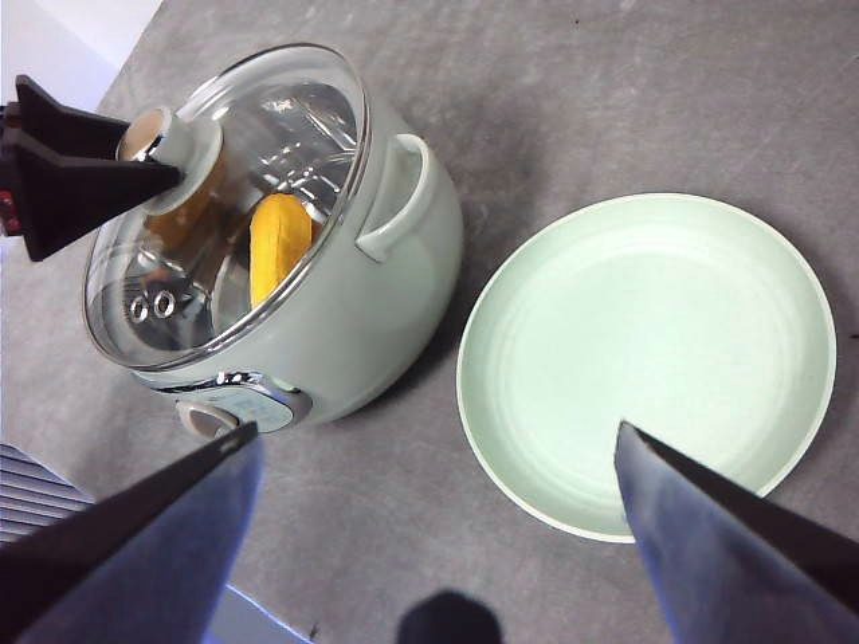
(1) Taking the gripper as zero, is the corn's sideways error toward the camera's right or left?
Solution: left
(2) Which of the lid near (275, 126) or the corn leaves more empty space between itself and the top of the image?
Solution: the corn
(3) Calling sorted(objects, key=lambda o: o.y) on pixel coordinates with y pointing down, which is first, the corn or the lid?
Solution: the lid
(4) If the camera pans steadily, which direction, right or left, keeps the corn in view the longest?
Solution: left
